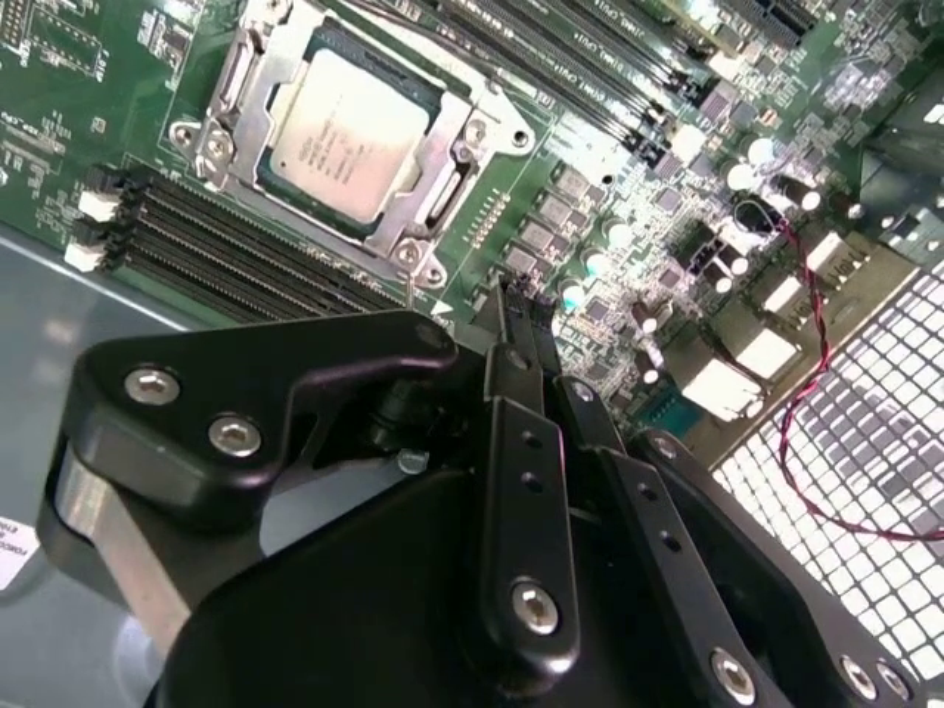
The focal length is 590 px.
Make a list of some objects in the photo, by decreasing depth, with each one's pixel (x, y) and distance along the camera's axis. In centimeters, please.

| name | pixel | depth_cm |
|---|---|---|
| green motherboard | [226, 162] | 18.9 |
| silver CPU processor | [354, 132] | 18.0 |
| white wire mesh | [868, 447] | 15.9 |

